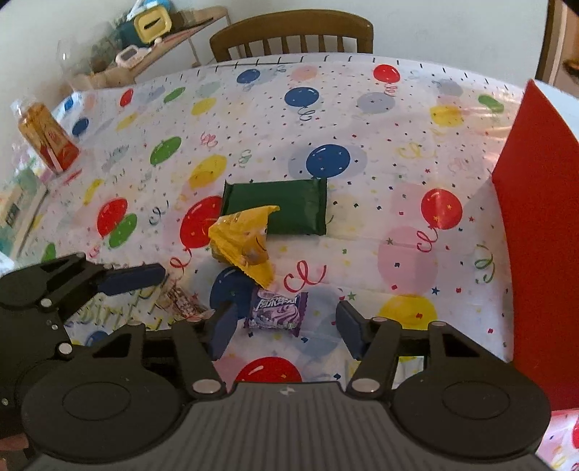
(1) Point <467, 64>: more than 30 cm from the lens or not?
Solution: Yes
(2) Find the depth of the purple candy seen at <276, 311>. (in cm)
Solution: About 16.0 cm
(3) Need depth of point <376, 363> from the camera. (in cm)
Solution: About 6.5 cm
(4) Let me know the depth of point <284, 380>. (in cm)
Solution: About 14.6 cm
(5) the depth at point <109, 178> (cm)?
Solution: About 29.1 cm
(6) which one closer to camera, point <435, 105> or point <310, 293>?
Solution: Point <310, 293>
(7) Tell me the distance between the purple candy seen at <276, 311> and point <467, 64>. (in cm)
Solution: About 113.5 cm
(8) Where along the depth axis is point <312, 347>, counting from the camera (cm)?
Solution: About 15.3 cm
